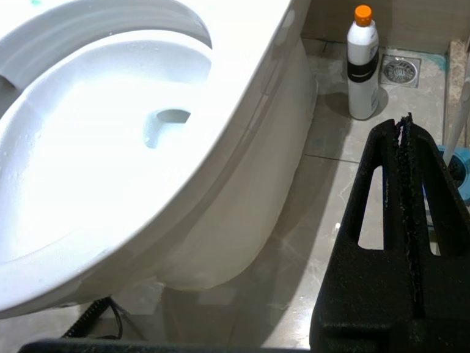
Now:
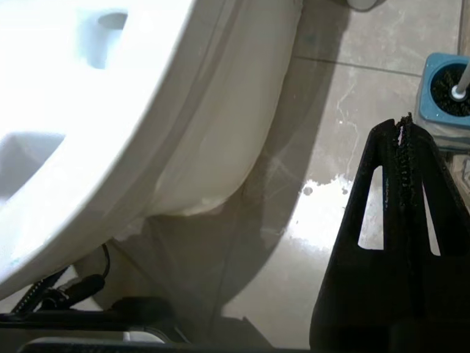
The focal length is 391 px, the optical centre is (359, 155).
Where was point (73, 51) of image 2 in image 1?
[136, 135]
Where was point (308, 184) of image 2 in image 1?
[313, 262]
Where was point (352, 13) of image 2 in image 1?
[354, 121]
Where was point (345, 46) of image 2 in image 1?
[347, 146]
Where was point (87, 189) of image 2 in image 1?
[166, 203]
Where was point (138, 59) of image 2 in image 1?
[209, 121]
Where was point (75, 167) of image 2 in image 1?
[158, 188]
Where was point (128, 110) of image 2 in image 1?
[199, 153]
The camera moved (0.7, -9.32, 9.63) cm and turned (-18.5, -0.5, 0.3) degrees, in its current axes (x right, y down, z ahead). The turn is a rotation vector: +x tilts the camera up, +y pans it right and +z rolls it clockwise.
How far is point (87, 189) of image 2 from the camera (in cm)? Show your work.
In image 1: (166, 203)
Lens distortion: small
Corrected for the turn = (166, 203) rotated by (18.5, 0.5, -0.3) degrees = (168, 77)
Shift in y = 77 − 189 = -112 px
Pixels from centre = 77 − 155 = -78 px
Depth = (focal length × move down − pixels from centre × move ahead) / shift = (391 × (-9.32) − (-78) × 9.63) / (-112) = (-3644.12 − (-751.14)) / (-112) = -2892.98 / (-112) = 25.8 cm
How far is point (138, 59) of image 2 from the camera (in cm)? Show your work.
In image 1: (209, 121)
Lens distortion: small
Corrected for the turn = (209, 121) rotated by (18.5, 0.5, -0.3) degrees = (200, -14)
Shift in y = -14 − 59 = -73 px
Pixels from centre = -14 − 155 = -169 px
Depth = (focal length × move down − pixels from centre × move ahead) / shift = (391 × (-9.32) − (-169) × 9.63) / (-73) = (-3644.12 − (-1627.47)) / (-73) = -2016.65 / (-73) = 27.6 cm
